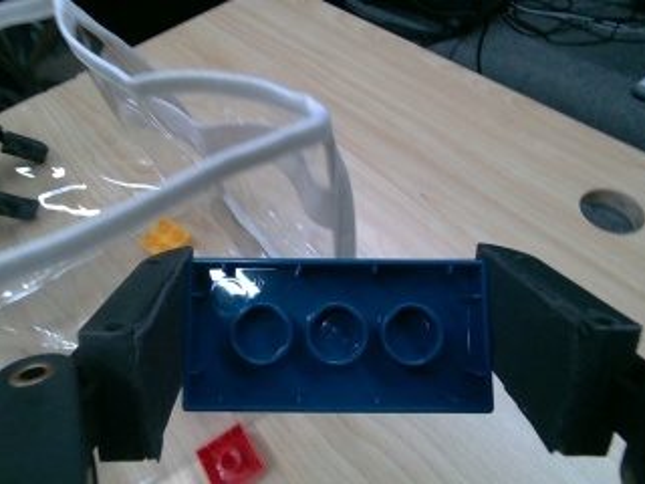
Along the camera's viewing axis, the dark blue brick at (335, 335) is 9.0 centimeters out.
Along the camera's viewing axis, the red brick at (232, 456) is 25.9 centimeters out.
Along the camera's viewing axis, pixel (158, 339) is 7.2 centimeters out.
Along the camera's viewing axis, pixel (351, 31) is 56.0 centimeters out.
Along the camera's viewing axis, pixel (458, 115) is 45.9 centimeters out.
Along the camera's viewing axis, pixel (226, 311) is 9.0 centimeters out.
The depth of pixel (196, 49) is 55.1 centimeters.
